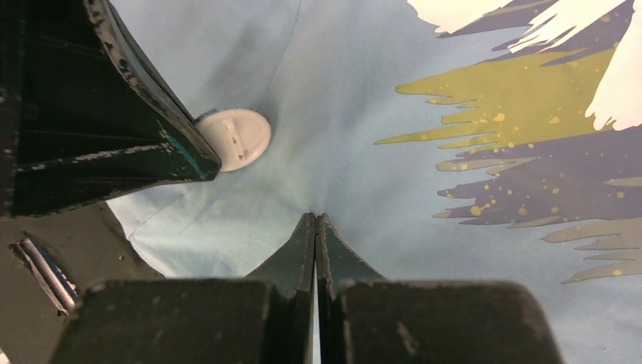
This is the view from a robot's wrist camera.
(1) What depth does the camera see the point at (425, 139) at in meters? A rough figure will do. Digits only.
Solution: 0.17
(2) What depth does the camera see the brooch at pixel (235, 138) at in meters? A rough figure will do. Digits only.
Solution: 0.15
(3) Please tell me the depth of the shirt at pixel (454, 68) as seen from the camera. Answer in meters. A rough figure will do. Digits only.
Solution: 0.17
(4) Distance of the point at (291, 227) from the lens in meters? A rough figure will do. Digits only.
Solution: 0.18
